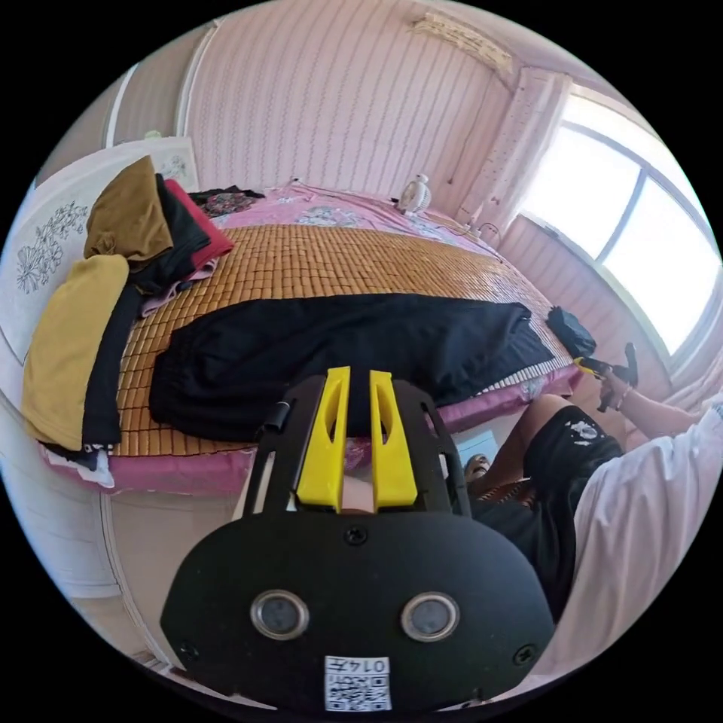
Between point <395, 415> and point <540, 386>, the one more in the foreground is point <395, 415>.
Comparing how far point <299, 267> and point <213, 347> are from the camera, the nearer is point <213, 347>.
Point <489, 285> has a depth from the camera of 786 mm.
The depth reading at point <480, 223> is 1634 mm.
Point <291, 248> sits 585 mm from the camera.
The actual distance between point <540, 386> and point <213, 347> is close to 830 mm.
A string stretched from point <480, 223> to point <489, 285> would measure 1509 mm.
